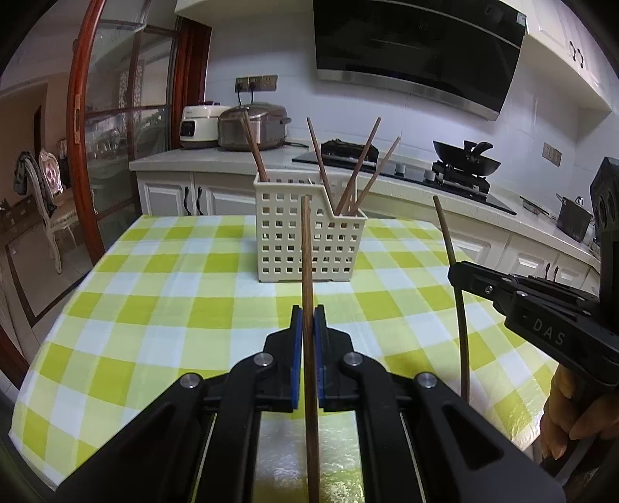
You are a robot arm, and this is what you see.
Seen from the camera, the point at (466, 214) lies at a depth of 57.5 centimetres.
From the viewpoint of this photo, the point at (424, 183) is 64.2 centimetres away.
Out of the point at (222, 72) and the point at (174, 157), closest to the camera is the point at (174, 157).
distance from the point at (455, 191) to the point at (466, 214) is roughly 12.1 centimetres
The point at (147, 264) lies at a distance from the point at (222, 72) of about 131.8 centimetres.
